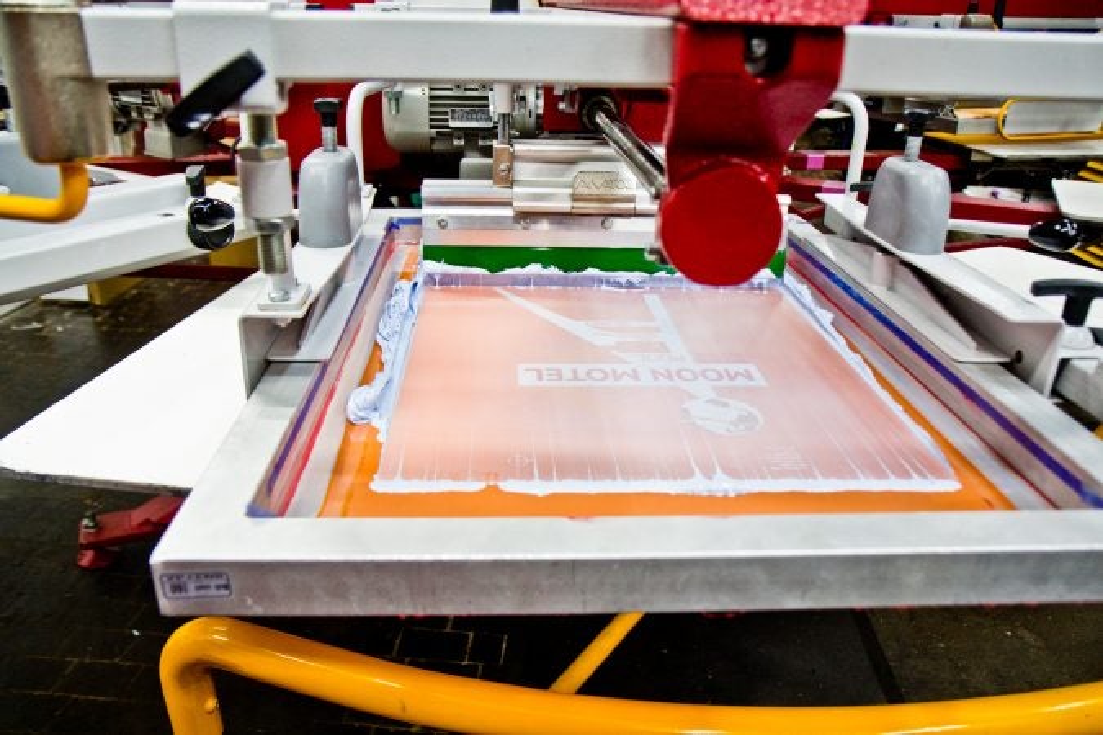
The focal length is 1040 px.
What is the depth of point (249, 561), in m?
0.703
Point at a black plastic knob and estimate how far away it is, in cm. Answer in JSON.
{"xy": [214, 95], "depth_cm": 66.1}
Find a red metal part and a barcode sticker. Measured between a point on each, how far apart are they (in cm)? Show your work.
Red metal part: pixel (737, 144), depth ≈ 72.1 cm
Barcode sticker: pixel (195, 585), depth ≈ 71.3 cm
Gap in the image plane ≈ 48.0 cm
Depth gap = 72.1 - 71.3 = 0.8 cm
Straight-line distance = √(gap in the image plane² + depth gap²) = √(48.0² + 0.8²) = 48.0 cm
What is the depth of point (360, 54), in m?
0.674
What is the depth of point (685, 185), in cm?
69.8
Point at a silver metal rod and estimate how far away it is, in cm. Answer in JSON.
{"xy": [633, 151], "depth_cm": 96.8}
